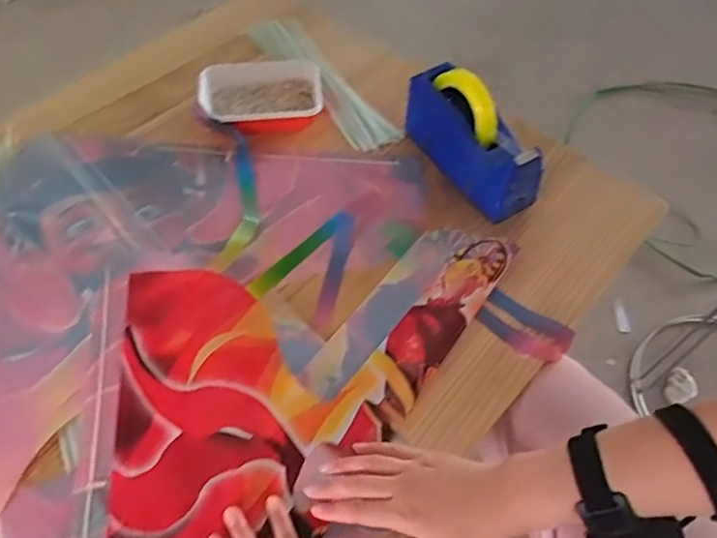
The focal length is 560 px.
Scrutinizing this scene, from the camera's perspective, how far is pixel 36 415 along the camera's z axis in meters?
0.57

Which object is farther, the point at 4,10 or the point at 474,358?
the point at 4,10

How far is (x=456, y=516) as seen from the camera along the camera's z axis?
444mm

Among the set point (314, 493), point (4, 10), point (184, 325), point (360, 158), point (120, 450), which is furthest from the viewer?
point (4, 10)

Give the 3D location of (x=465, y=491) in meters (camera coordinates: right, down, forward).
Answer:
(0.086, 0.177, 0.448)

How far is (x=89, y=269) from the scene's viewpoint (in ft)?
2.14

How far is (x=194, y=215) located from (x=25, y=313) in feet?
0.71

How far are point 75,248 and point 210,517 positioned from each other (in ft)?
1.16

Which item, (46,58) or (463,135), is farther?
(46,58)

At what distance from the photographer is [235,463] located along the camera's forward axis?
0.54 metres

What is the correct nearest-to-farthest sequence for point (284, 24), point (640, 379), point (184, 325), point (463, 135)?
point (184, 325) → point (463, 135) → point (284, 24) → point (640, 379)

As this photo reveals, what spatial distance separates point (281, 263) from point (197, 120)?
0.814 ft

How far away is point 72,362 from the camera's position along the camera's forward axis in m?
0.60

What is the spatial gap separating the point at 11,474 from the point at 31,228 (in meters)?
0.29

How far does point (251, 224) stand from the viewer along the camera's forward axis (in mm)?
694

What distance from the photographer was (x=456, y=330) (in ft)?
2.00

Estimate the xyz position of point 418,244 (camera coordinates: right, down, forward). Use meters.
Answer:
(0.074, -0.030, 0.687)

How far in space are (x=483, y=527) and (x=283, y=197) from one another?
0.45 meters

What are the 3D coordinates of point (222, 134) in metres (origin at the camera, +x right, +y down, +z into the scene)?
(-0.185, -0.184, 0.777)

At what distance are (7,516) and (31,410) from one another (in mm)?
96

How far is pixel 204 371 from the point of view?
1.921 feet

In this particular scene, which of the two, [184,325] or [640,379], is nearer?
[184,325]

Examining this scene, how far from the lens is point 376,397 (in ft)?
1.91
